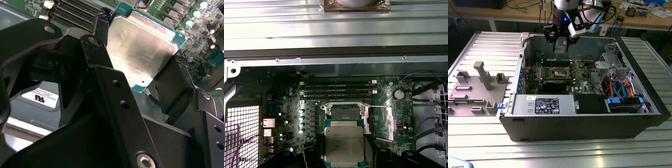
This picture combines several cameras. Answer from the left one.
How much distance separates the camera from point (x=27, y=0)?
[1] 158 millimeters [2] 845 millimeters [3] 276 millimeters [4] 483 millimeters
[3] 276 millimeters

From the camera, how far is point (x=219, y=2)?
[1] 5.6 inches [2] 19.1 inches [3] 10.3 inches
[3] 10.3 inches

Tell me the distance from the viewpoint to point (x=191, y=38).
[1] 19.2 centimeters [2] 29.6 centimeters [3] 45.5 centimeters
[2] 29.6 centimeters

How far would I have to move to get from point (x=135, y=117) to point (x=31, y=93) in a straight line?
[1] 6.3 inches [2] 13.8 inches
[1] 6.3 inches

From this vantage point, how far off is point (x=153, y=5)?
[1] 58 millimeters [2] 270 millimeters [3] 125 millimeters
[2] 270 millimeters

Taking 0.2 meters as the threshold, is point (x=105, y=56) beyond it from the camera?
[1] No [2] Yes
[1] No

